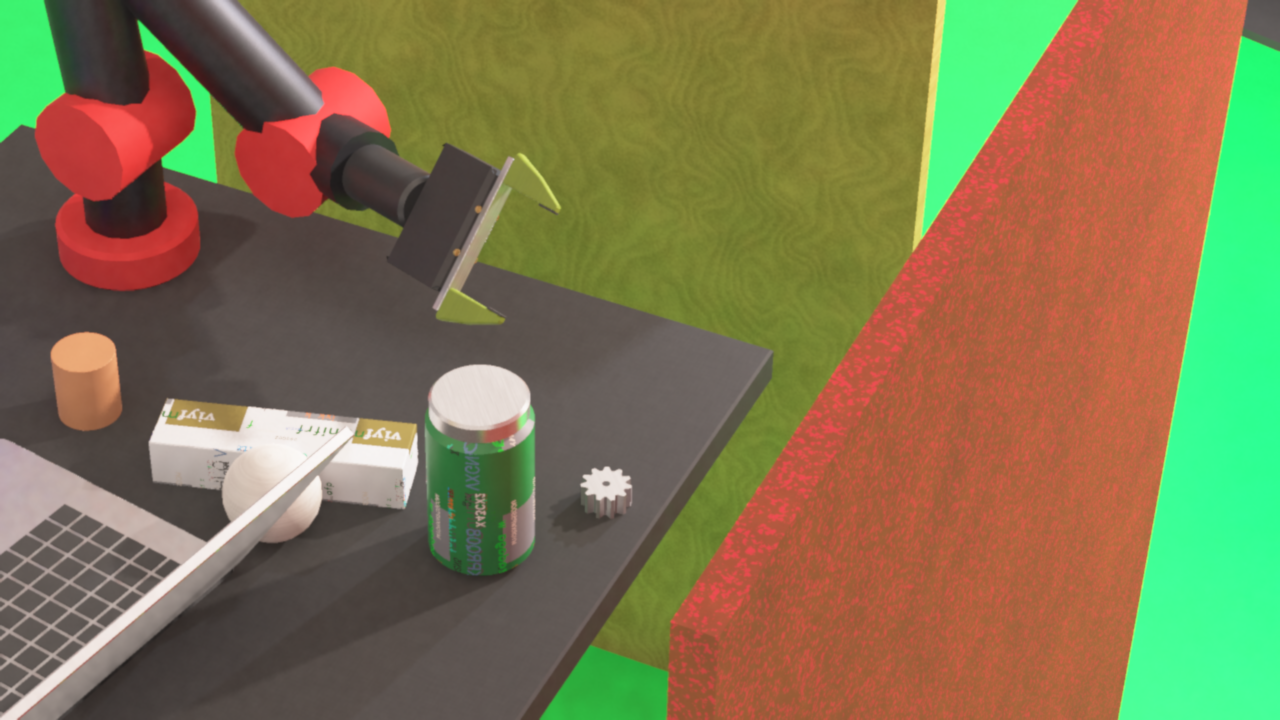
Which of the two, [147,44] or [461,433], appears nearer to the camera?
[461,433]

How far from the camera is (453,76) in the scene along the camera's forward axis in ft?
8.292

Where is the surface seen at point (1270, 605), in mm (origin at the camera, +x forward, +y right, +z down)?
(2946, 639, 249)

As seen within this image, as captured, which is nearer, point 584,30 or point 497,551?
point 497,551

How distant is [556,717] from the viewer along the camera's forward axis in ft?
9.193

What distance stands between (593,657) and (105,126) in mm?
957

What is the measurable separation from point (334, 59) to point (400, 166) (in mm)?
497

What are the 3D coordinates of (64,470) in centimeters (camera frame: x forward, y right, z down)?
(201.5, -39.9, 7.7)

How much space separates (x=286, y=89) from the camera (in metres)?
2.142

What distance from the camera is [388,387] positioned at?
2112 mm

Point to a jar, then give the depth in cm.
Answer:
(480, 470), 189.2 cm

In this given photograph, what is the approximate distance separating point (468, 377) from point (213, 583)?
218 millimetres

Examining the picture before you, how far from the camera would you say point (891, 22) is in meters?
2.299

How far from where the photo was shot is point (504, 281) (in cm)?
221.3

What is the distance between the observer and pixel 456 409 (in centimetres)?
188.7

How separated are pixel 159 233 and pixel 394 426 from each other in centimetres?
29.4

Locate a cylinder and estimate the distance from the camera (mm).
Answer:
(86, 381), 2039 mm

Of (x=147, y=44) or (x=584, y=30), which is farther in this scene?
(x=147, y=44)

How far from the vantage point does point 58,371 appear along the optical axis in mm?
2040
